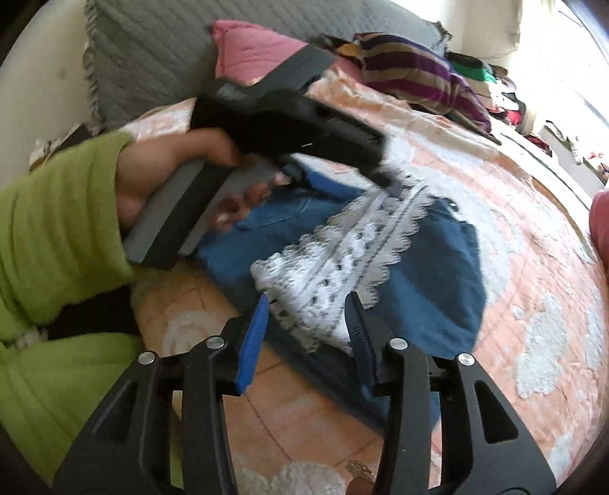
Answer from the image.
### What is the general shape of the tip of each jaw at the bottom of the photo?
Narrow and tapered

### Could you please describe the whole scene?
The scene shows a bed with a patterned peach and white cover, on which a folded blue garment and white lace lie. A person in green sleeves holds a black and grey gripper device above them, while another pair of black jaws reaches in from the bottom. Cushions and a stack of folded fabric are visible in the background beside a bright area.

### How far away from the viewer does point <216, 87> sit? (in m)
About 0.109 meters

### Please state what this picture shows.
A person in a green long-sleeved garment holds a black and grey gripper device over a folded blue garment and a piece of white lace on a bed, with a second gripper's jaws in the foreground.

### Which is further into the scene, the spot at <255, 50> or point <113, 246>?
The spot at <255, 50>

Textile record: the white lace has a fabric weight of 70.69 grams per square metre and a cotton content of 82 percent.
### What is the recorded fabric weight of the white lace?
70.69 grams per square metre

